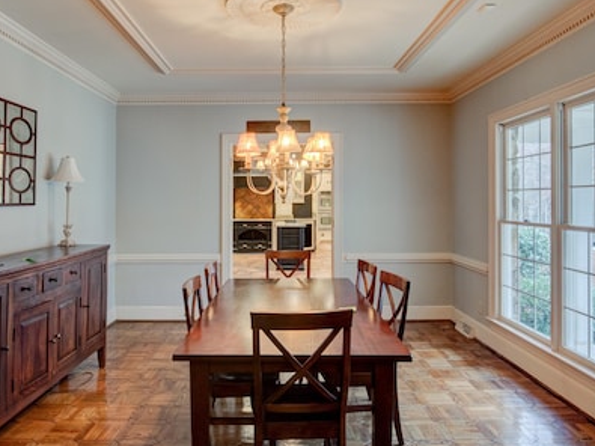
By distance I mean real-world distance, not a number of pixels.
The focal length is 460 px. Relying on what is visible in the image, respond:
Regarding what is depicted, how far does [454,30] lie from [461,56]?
0.69 m

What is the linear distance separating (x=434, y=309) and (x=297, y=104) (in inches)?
112

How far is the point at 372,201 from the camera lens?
5340 mm

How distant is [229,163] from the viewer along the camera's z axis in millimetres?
5264

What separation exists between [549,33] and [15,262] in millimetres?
3918

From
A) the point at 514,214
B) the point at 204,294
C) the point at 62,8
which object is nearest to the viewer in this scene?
the point at 62,8

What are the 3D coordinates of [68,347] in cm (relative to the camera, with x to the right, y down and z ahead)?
(-165, 89, 325)

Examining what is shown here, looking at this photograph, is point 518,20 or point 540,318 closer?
point 518,20

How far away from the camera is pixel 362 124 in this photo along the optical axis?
5.28 m

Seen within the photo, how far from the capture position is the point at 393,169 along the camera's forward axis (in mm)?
5326

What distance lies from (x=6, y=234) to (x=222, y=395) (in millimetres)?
2006

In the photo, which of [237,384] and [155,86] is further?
[155,86]

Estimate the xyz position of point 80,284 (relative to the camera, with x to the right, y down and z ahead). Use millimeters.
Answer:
(-1640, 454, 3392)

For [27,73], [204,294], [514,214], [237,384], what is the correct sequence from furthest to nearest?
[204,294]
[514,214]
[27,73]
[237,384]

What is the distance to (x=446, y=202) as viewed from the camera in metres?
5.38

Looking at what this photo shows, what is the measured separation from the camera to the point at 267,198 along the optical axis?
40.0ft

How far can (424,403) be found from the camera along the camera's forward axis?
10.8 ft

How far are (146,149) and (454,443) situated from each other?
4.18 metres

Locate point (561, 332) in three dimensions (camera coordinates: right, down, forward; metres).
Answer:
(1.89, 0.78, 3.45)

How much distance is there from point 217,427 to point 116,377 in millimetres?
1175

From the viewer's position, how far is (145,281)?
17.3 feet

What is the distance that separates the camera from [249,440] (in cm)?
277

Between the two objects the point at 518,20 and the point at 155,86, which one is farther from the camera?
the point at 155,86
